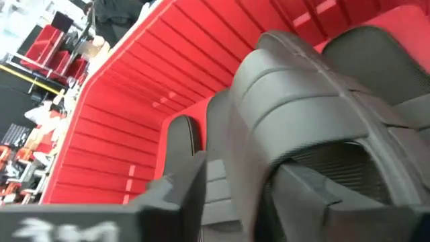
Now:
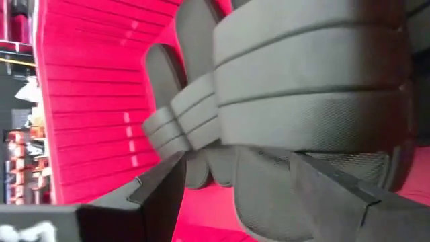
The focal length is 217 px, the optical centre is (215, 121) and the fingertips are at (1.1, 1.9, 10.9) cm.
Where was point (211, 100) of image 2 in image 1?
[222, 183]
